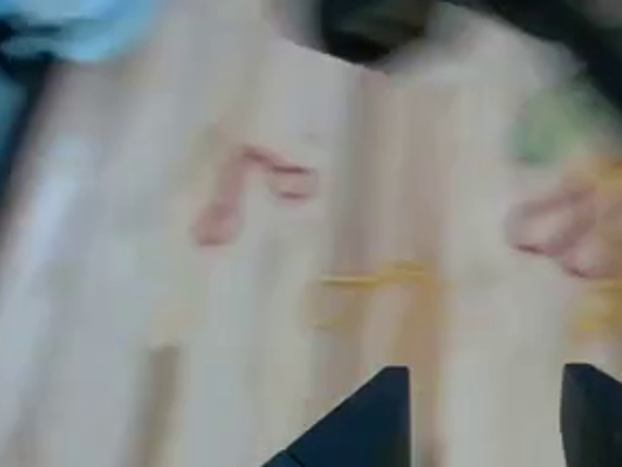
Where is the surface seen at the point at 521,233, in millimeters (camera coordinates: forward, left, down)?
(384, -120, 0)

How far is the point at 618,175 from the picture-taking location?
373 millimetres

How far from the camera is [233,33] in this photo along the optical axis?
24.61 inches

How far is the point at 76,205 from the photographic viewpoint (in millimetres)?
602

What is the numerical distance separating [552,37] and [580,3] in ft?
0.045

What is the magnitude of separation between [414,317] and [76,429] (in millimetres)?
238

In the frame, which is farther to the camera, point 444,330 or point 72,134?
point 72,134

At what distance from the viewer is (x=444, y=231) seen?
41.1cm

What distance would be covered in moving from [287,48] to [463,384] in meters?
0.332

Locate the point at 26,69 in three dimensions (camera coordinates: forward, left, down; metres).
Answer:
(0.732, 0.267, -0.155)

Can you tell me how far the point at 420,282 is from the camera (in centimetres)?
40.2

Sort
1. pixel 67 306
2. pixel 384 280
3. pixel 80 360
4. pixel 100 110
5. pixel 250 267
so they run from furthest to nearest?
pixel 100 110 > pixel 67 306 > pixel 80 360 > pixel 250 267 > pixel 384 280

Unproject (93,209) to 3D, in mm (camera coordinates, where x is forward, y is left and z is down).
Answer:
(587, 168, -17)

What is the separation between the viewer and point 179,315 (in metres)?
0.482

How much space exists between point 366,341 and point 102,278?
23.1 cm

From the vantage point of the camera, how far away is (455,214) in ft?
1.358

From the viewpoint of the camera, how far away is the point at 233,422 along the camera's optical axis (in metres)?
0.416

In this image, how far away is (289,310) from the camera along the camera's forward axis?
43.9 centimetres

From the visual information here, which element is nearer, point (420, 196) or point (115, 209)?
point (420, 196)

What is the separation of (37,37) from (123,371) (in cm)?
38.6

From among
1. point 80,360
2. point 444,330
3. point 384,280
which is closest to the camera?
point 444,330

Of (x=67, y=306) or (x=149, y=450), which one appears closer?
(x=149, y=450)

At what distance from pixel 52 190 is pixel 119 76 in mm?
123
